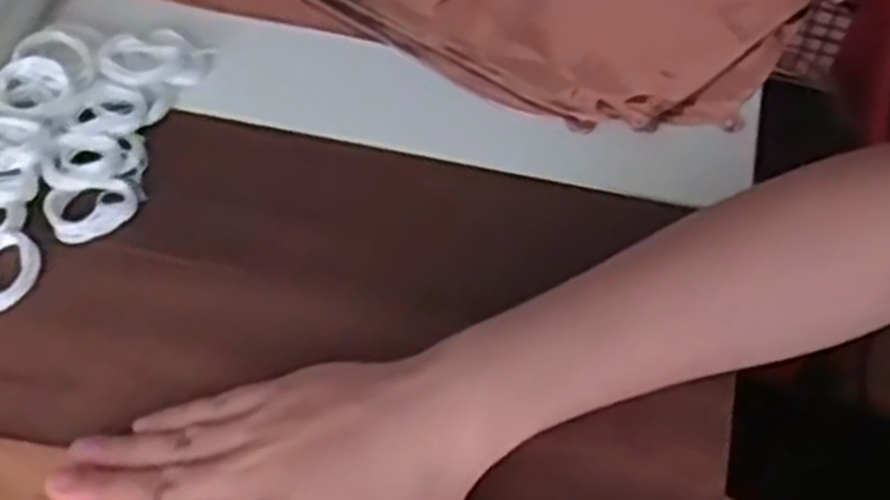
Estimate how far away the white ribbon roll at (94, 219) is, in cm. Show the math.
Opposite edges: (43, 211), (143, 198)
True size ≈ 4.3 cm
Size in the image = √((143 - 43)² + (211 - 198)²) = 101 px
Focal length ≈ 970 px
Depth = focal length · true size / size in the image = 970 · 4.3 / 101 = 41.3 cm
